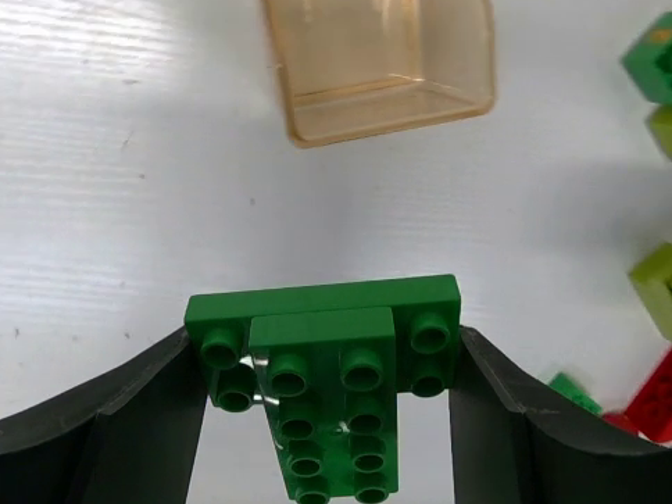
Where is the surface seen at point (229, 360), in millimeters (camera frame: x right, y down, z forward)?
(-25, 26, 128)

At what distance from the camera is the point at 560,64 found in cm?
27.7

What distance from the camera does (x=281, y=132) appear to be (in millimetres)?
259

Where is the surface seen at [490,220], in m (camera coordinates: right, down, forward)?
(0.085, -0.017, 0.300)

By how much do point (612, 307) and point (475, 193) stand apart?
13.0 centimetres

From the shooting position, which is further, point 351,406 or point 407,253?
point 407,253

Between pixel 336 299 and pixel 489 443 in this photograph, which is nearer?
pixel 489 443

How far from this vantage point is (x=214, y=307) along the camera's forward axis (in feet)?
0.421

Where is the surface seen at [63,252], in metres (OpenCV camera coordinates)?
(-0.129, 0.000, 0.257)

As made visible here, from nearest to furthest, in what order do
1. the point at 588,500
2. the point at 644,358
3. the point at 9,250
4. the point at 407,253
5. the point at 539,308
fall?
the point at 588,500, the point at 9,250, the point at 407,253, the point at 539,308, the point at 644,358

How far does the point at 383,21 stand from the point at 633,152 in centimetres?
16.1

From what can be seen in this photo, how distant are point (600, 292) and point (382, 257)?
0.480 feet

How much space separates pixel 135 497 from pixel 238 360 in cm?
3.7

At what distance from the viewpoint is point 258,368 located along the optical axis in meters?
0.119

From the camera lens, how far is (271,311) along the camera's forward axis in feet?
0.410

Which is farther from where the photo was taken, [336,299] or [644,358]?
[644,358]

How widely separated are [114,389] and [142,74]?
0.179 meters

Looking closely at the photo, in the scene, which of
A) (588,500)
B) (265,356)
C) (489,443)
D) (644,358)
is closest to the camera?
(588,500)

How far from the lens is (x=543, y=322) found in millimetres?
333

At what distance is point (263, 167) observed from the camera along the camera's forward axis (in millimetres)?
263

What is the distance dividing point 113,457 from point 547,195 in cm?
27.1

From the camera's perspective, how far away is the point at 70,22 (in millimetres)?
226

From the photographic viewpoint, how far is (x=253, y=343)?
0.117 metres
